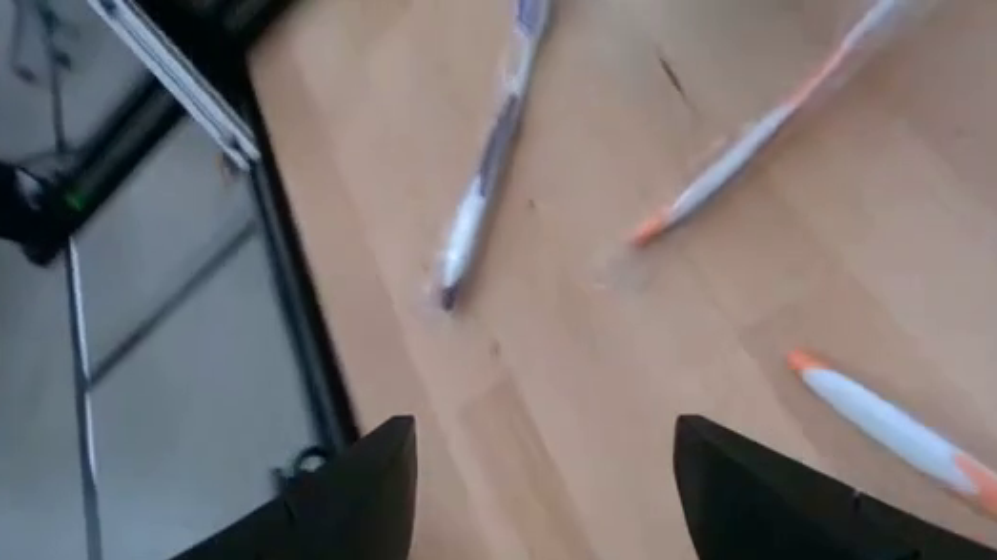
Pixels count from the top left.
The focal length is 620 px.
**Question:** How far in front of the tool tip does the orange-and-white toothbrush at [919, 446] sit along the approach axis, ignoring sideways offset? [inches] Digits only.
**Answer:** 3.2

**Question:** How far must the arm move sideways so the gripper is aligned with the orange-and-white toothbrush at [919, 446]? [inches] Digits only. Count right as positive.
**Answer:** +5.1

